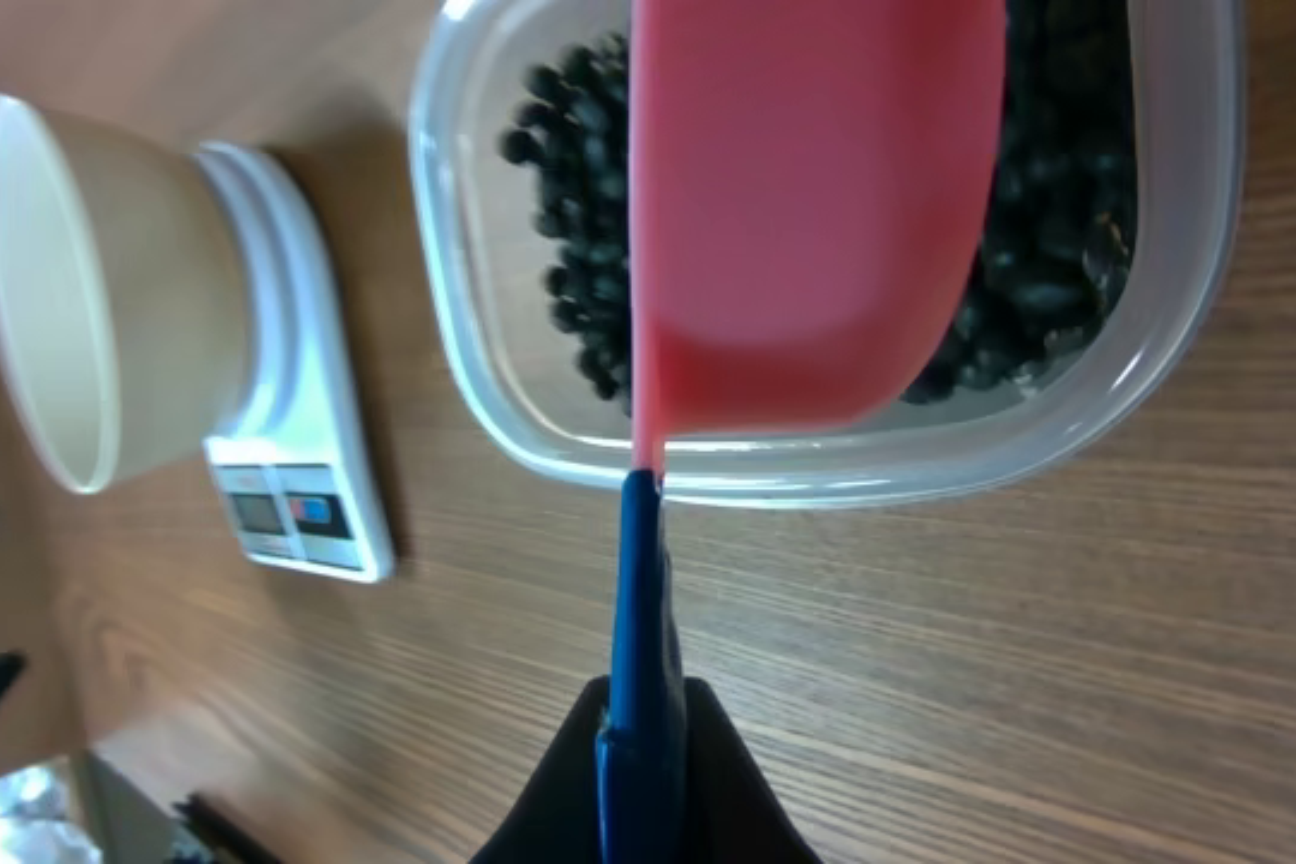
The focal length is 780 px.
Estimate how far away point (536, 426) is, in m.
0.190
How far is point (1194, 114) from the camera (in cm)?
9.9
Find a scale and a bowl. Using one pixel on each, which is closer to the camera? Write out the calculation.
Scale: at (284, 452), depth ≈ 39.0 cm
Bowl: at (934, 452), depth ≈ 12.7 cm
Depths: 12.7 < 39.0
Closer: bowl
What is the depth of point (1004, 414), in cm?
12.1
